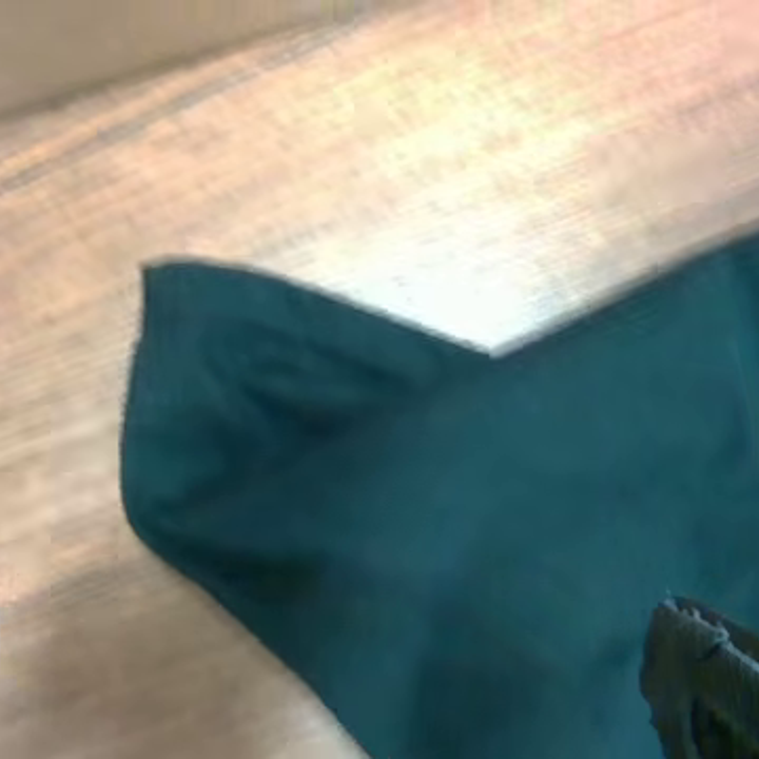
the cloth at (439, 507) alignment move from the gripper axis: Right: 3.6 cm, then down: 5.5 cm
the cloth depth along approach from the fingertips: 10.1 cm
